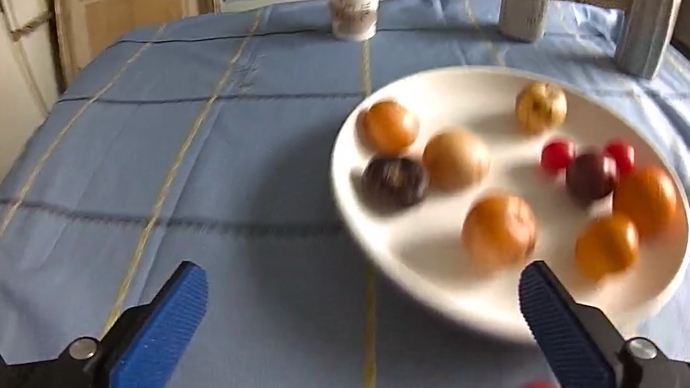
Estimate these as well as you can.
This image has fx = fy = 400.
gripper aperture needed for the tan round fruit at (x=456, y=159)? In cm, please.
Looks like 4.4 cm.
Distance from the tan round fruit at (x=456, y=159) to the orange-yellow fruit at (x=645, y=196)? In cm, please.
Estimated: 12.9 cm.
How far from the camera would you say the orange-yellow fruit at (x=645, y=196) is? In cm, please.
That's 20.2 cm.
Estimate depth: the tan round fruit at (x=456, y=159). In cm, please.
I'd estimate 25.3 cm.
